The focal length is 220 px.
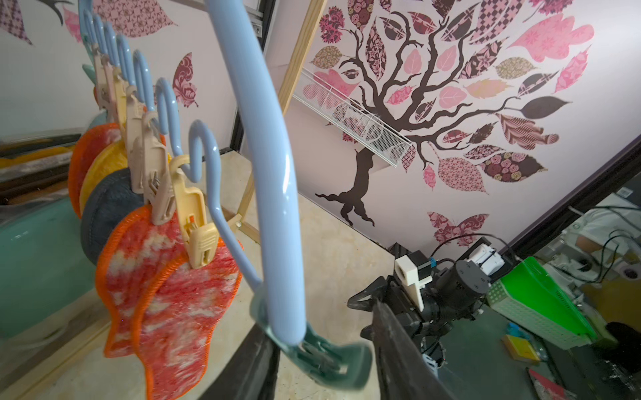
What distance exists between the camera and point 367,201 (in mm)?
843

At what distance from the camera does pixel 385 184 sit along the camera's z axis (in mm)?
792

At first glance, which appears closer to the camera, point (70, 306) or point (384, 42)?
point (70, 306)

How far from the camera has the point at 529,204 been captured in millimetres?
668

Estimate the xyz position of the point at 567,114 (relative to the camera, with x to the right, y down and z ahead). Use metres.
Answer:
(0.617, -0.182, 0.562)

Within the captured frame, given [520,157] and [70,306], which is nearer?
[70,306]

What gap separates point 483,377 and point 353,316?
0.374 metres

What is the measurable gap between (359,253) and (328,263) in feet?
0.450

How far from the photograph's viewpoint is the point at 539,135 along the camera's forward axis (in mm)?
597

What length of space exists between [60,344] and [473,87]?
94.9 cm

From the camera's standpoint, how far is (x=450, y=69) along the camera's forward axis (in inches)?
23.75

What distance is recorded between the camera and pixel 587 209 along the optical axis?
1.969 feet

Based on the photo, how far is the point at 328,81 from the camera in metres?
0.724

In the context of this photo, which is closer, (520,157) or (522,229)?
(520,157)

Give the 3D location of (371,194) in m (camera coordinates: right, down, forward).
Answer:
(0.178, 0.009, 0.826)

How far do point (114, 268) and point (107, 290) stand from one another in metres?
0.016

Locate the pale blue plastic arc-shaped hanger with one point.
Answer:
[274, 174]

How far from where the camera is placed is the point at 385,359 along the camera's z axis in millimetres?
72
